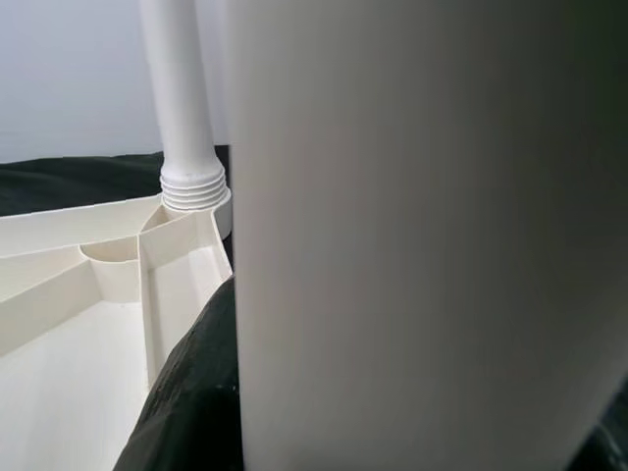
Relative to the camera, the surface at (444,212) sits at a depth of 0.046 metres.
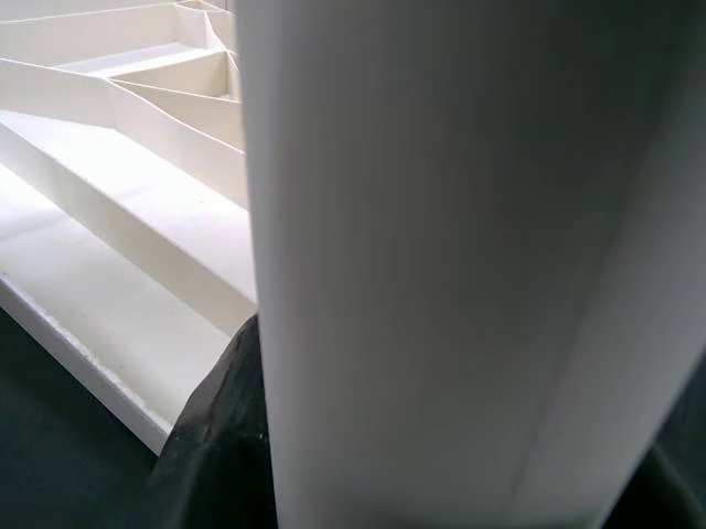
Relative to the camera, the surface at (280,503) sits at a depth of 0.064 metres.
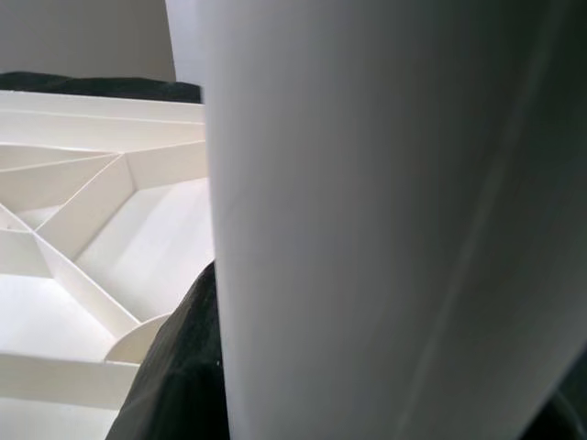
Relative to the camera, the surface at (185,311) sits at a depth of 0.072 metres.
